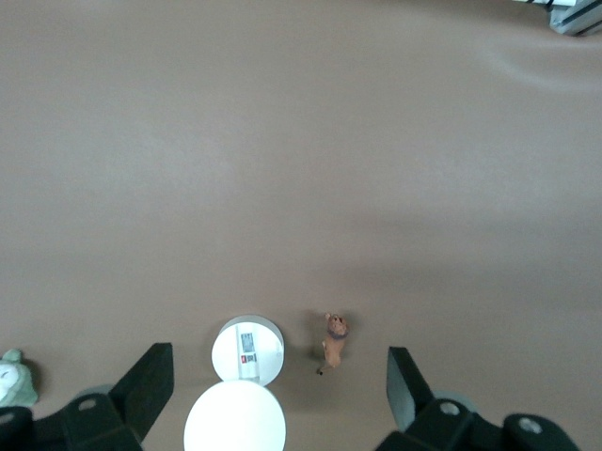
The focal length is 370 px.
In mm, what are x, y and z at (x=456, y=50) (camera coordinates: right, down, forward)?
(246, -289, 583)

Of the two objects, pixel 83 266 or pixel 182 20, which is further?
pixel 83 266

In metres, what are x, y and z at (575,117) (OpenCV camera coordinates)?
(0.455, -0.188, 0.606)

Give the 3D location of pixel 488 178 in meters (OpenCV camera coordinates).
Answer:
(0.312, -0.087, 0.613)

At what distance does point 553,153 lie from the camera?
24.12 inches

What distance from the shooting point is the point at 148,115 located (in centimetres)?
57.3

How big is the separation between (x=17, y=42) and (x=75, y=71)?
0.296 ft

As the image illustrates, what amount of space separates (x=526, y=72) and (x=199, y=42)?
52.9 centimetres

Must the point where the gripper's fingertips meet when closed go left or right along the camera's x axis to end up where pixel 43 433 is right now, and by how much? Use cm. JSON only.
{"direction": "left", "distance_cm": 6.1}

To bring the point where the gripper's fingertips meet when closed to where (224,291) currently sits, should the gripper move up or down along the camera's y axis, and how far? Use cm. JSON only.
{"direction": "down", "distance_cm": 4.3}

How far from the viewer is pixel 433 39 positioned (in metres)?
0.579

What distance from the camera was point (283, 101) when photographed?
580 millimetres

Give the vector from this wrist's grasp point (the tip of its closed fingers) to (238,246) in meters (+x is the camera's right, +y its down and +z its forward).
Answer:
(-0.099, -0.034, 0.443)

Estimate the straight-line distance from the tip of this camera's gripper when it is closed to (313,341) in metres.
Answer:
0.492

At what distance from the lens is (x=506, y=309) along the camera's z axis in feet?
2.117

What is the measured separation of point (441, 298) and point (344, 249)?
0.637 ft

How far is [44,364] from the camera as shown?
24.30 inches

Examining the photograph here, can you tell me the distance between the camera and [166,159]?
1.914ft

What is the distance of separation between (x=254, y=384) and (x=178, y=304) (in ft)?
0.784

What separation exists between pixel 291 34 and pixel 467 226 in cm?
42.8

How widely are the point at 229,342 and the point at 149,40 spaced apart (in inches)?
19.45

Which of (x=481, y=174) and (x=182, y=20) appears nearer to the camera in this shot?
(x=182, y=20)

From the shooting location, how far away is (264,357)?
23.85 inches

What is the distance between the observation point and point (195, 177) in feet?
1.933
